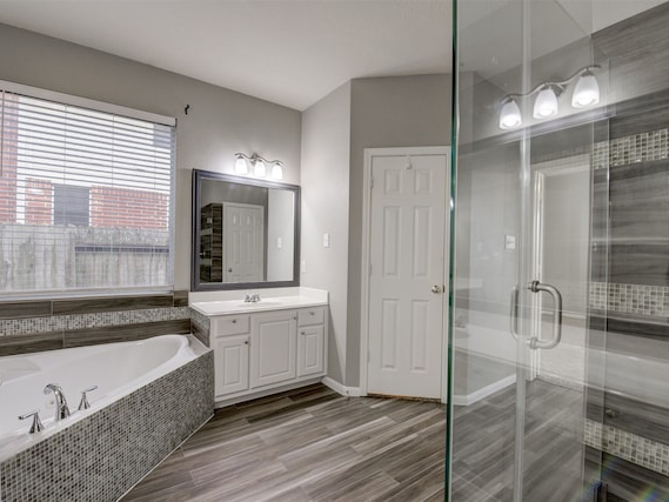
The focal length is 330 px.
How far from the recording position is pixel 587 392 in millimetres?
1452

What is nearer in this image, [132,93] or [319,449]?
[319,449]

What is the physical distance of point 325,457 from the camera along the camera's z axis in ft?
6.54

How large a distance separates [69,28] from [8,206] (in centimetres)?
126

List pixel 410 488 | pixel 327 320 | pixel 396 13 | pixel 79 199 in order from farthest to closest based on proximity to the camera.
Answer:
pixel 327 320
pixel 79 199
pixel 396 13
pixel 410 488

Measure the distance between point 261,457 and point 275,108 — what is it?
3.02 m

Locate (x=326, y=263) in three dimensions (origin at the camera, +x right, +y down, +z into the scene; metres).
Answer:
(-0.08, 0.12, 3.15)

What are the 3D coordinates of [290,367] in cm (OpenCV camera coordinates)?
(-38, 100, 287)

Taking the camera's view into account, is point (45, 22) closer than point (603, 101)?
No

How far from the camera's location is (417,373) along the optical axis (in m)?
2.77

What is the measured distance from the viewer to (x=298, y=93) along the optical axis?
3159 millimetres

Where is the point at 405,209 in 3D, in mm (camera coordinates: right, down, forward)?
(595, -347, 2814)

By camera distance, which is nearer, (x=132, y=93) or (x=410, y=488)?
(x=410, y=488)

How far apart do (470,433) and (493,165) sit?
0.94 metres

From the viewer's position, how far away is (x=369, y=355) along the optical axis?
9.40ft

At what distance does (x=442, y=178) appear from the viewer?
273 cm

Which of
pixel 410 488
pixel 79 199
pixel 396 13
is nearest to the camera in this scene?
pixel 410 488

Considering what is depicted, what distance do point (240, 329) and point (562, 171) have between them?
7.54ft

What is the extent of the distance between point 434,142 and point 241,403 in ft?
8.68

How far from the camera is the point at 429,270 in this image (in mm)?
2755

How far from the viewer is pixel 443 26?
218 centimetres

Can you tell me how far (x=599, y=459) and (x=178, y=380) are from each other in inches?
87.3

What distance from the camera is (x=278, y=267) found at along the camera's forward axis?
3364 millimetres
